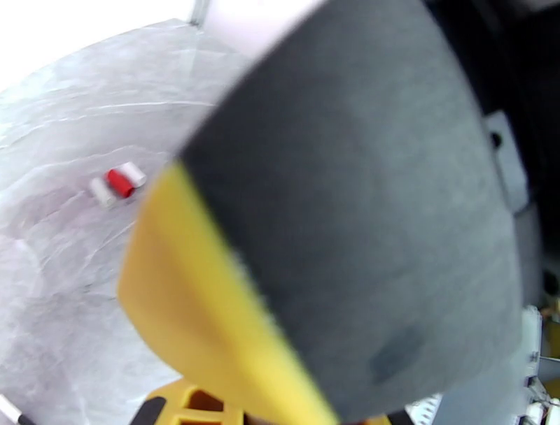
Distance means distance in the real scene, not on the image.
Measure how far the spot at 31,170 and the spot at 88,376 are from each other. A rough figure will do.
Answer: 257 mm
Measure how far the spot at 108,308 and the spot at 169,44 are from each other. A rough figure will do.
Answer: 514 mm
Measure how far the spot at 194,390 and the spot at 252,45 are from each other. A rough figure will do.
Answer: 675 mm
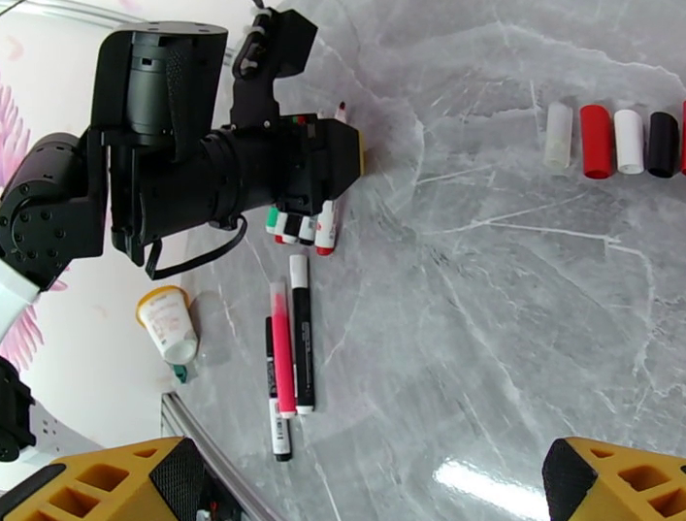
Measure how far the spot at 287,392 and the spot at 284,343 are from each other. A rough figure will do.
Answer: 47 mm
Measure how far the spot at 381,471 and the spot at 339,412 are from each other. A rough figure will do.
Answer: 64 mm
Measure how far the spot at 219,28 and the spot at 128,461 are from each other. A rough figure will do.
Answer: 193 mm
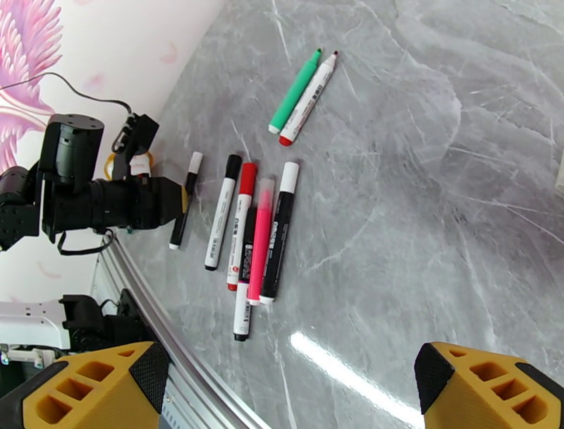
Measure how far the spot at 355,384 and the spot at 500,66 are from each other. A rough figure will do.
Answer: 326 mm
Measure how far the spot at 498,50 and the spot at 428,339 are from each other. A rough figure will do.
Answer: 280 mm
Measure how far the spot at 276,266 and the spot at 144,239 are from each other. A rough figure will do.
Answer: 315 mm
